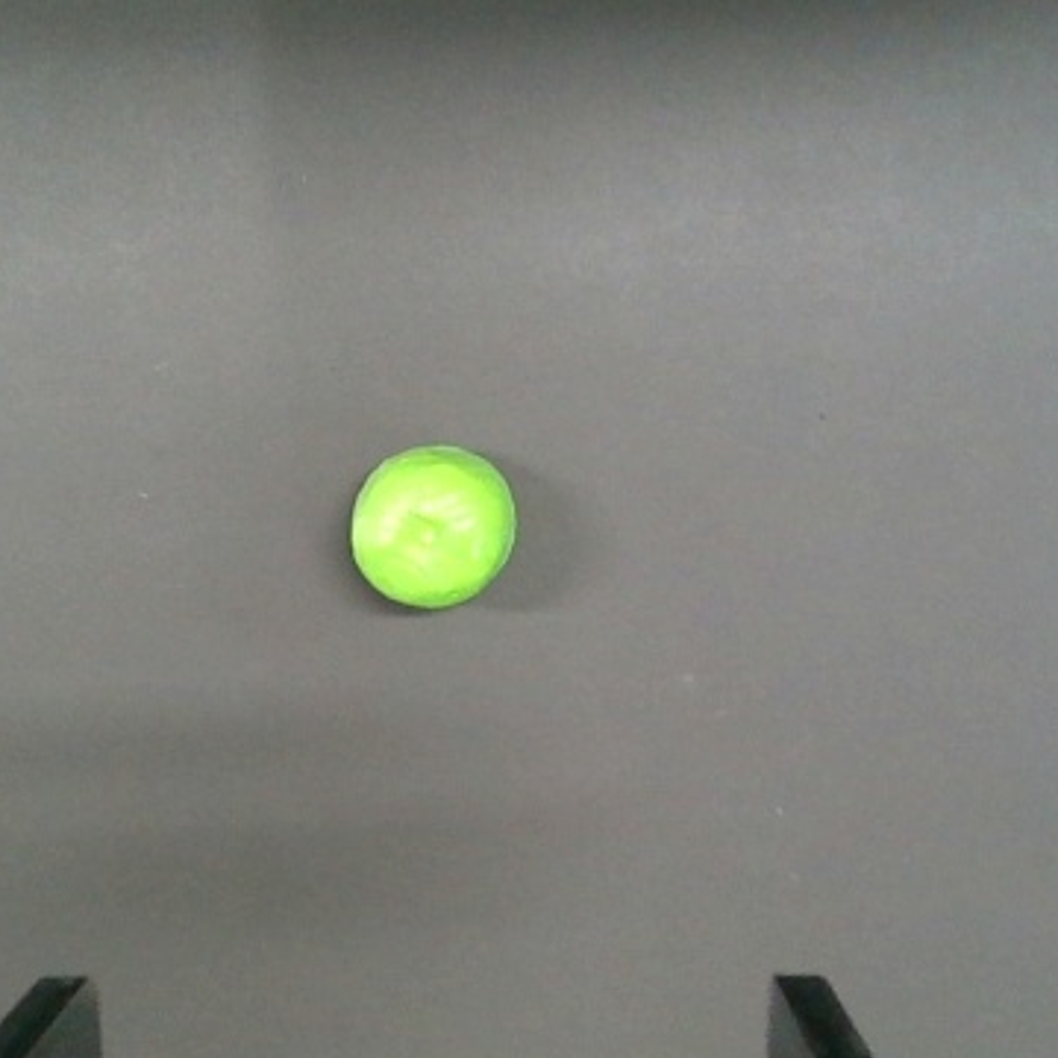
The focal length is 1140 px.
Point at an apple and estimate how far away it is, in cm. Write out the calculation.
Pixel: (436, 530)
Edge pixels: (351, 527), (518, 527)
Apparent span = 518 - 351 = 167 px
Real span ≈ 7.7 cm
Distance = focal length × real span / apparent span = 1140 × 7.7 / 167 = 52.6 cm
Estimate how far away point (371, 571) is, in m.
0.525
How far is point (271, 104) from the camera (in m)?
0.534
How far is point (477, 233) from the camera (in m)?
0.544
